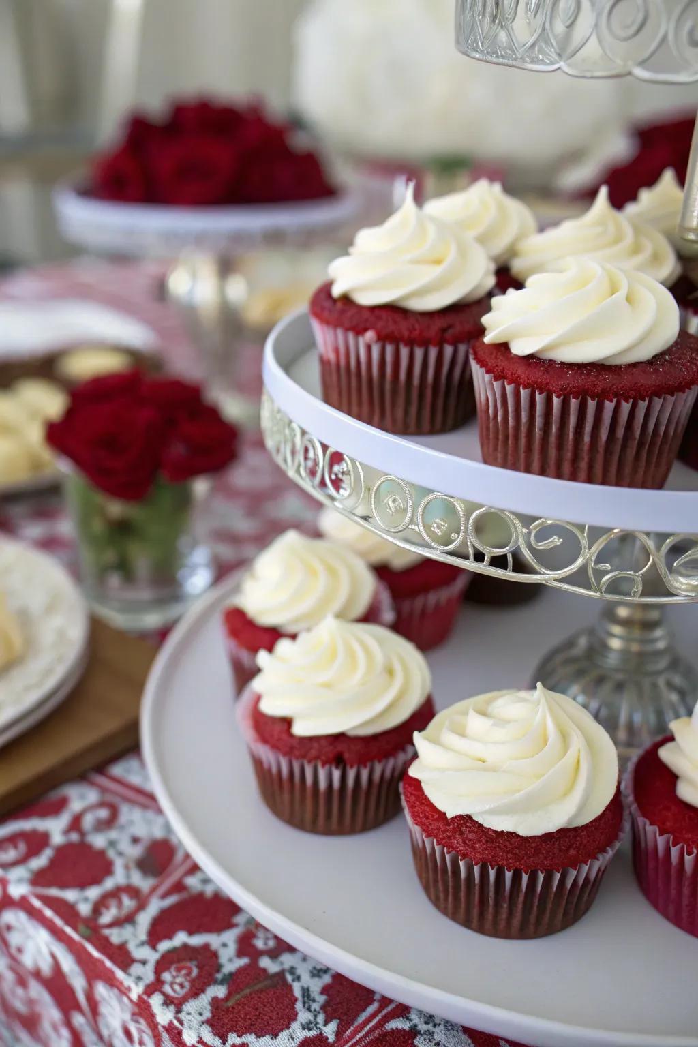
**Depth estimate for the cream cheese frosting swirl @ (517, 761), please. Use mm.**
491

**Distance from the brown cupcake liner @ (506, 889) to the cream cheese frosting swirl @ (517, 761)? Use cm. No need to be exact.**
4

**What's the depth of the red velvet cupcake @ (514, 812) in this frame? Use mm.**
487

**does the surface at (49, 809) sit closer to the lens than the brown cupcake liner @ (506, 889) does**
No.

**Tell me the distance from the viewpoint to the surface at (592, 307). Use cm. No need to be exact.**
49

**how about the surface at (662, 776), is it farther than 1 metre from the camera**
No.

